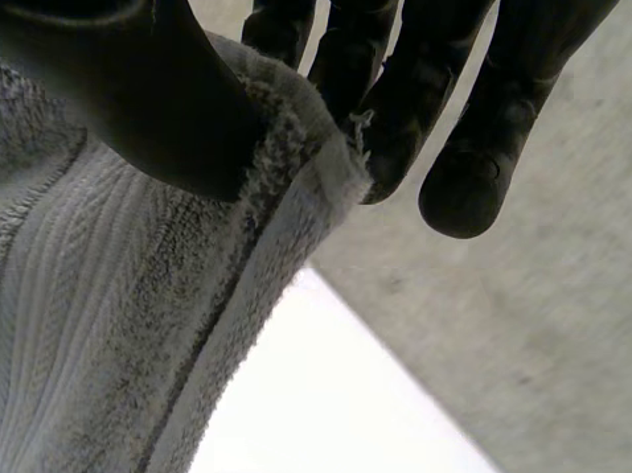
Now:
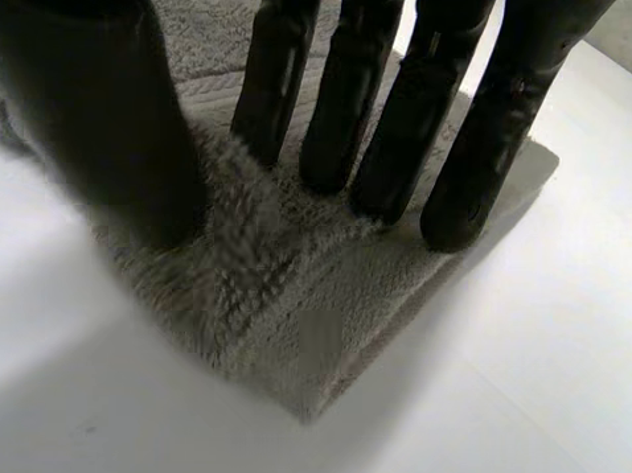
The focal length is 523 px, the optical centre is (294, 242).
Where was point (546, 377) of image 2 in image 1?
out of view
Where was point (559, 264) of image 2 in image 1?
out of view
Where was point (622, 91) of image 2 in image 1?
[427, 442]
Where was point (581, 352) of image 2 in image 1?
out of view
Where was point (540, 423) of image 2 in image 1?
out of view
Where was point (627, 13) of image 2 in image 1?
[444, 368]
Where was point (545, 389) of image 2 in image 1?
out of view
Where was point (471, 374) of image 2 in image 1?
out of view
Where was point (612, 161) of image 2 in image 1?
out of view
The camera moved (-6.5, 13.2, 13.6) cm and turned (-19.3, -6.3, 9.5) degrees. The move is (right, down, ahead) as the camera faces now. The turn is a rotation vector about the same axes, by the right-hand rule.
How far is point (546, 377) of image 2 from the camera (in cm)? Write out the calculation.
In image 1: out of view, so can't triangulate
Depth ≈ 20.5 cm
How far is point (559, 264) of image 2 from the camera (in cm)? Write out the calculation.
In image 1: out of view, so can't triangulate
Depth ≈ 25.3 cm
